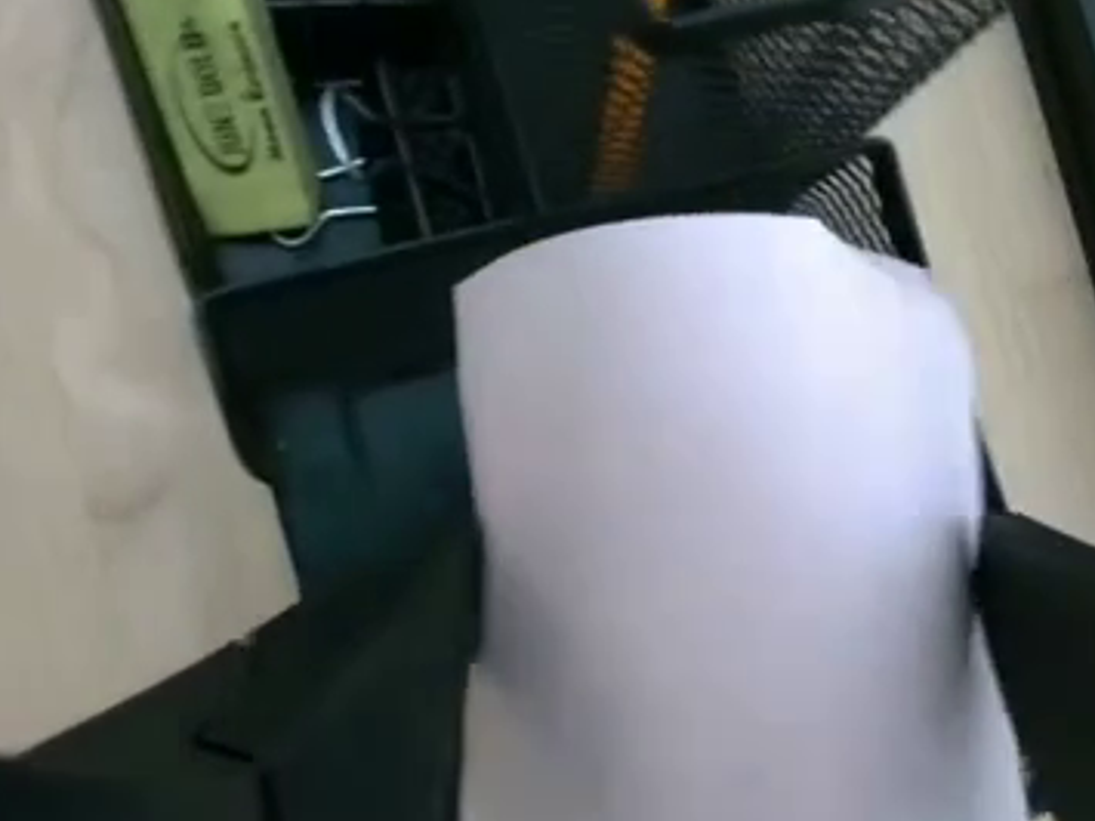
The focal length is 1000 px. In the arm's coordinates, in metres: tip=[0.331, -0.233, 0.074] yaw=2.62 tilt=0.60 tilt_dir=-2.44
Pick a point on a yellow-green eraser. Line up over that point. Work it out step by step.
Yellow-green eraser: pixel (208, 75)
Where the gripper would land: (724, 556)
Offset right in the picture: about -0.067 m
Offset up in the picture: about 0.076 m
Picture right, in the arm's axes = (cos(yaw), sin(yaw)) = (cos(2.62), sin(2.62)) = (-0.867, 0.498)
Picture up, in the arm's axes = (-sin(yaw), cos(yaw)) = (-0.498, -0.867)
Move = offset right * picture right + offset up * picture up = -0.067 * (-0.867, 0.498) + 0.076 * (-0.498, -0.867) = (0.020, -0.099) m
Target = tip + move = (0.331, -0.233) + (0.020, -0.099) = (0.351, -0.332) m
Length of the move = sqrt(0.020^2 + (-0.099)^2) = 0.101 m
Lined up before the move (within 0.02 m)? 0.101 >= 0.02, so no
